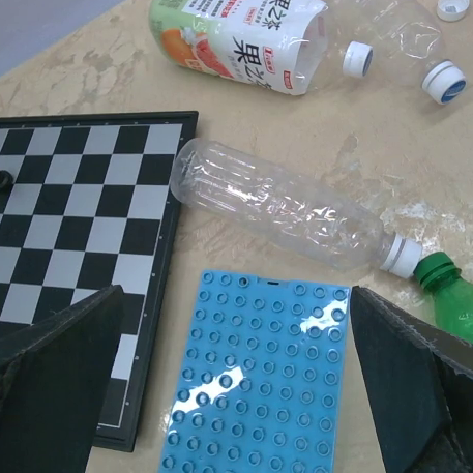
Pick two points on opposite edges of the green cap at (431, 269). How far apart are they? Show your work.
True size ≈ 2.9 cm
Opposite edges: (415, 277), (450, 260)
Size in pixels = sqrt((450 - 415)^2 + (277 - 260)^2) = 39 px
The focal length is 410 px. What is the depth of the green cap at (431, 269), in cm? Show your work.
Distance from the camera = focal length * true size / size in pixels = 410 * 2.9 / 39 = 30.5 cm
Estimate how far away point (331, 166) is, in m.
0.39
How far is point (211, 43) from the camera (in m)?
0.39
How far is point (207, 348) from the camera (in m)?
0.33
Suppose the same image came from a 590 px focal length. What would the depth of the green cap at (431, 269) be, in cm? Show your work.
Distance from the camera = focal length * true size / size in pixels = 590 * 2.9 / 39 = 43.9 cm
